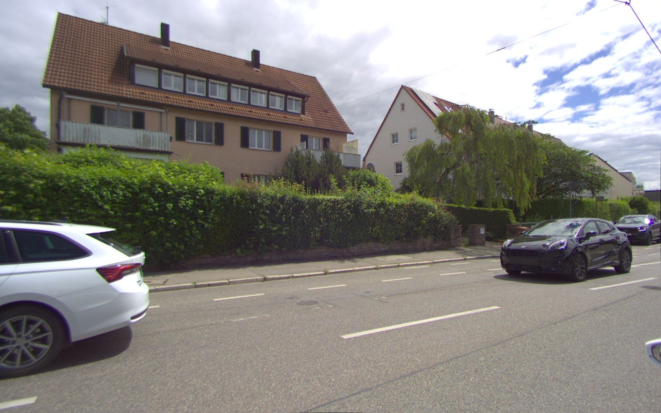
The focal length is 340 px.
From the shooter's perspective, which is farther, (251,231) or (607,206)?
(607,206)

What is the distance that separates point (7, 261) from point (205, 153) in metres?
17.6

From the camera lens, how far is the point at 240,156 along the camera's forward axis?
69.1 ft

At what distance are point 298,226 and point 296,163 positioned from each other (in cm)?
646

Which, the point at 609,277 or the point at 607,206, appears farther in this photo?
the point at 607,206

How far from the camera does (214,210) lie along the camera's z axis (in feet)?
31.7

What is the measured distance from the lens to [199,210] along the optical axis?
364 inches

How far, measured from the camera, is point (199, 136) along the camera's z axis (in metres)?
24.4

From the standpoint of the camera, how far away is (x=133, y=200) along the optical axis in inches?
332

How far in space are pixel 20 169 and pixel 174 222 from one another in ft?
10.9

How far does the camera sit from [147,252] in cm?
397

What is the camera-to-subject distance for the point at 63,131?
47.1 ft

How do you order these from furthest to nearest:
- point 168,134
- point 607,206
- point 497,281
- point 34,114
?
point 34,114 > point 607,206 > point 168,134 > point 497,281

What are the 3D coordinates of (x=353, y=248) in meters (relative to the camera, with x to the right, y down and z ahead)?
(0.77, 1.41, 12.62)

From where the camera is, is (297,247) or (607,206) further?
(607,206)

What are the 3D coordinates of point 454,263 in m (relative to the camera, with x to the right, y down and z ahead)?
(4.01, 1.72, 11.22)

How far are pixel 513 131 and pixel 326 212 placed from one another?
30.4 ft

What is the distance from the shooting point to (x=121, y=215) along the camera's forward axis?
8360 mm

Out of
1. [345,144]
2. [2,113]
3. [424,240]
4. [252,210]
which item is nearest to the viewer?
[252,210]

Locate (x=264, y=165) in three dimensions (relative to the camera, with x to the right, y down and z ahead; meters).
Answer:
(-4.40, -2.71, 21.95)

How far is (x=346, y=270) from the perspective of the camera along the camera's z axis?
32.3ft

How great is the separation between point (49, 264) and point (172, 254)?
591 cm

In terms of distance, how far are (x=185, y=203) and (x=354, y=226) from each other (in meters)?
5.85
